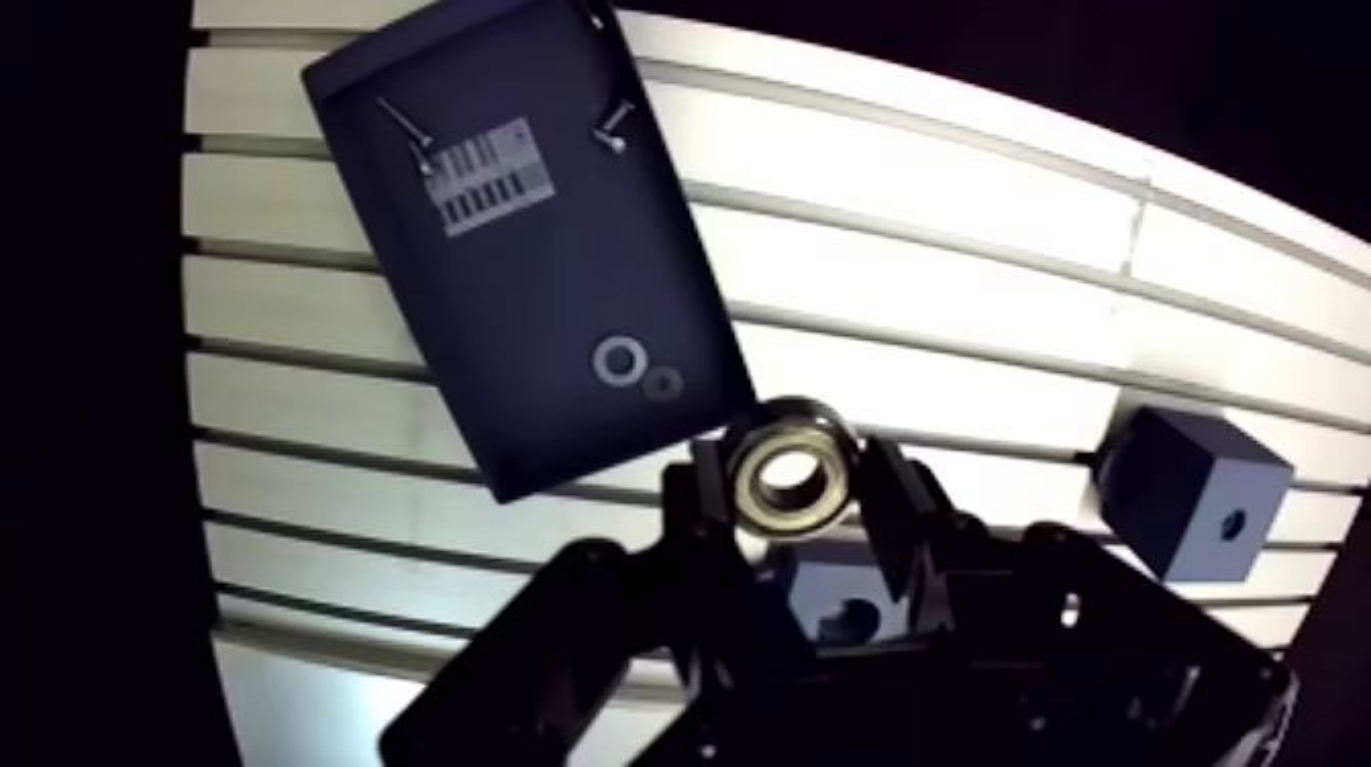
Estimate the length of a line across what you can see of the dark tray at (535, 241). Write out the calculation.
Actual span ≈ 12.8 cm
Edge pixels: (393, 288), (675, 175)
Apparent span = √((675 − 393)² + (288 − 175)²) = 304 px
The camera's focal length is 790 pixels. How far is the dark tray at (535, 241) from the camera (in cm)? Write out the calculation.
Depth = focal length × actual span / apparent span = 790 × 12.8 / 304 = 33.3 cm
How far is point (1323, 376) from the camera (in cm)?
37.8
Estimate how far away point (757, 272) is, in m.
0.34
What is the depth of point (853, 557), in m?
0.38
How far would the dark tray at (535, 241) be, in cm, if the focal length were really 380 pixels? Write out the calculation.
Depth = focal length × actual span / apparent span = 380 × 12.8 / 304 = 16.0 cm
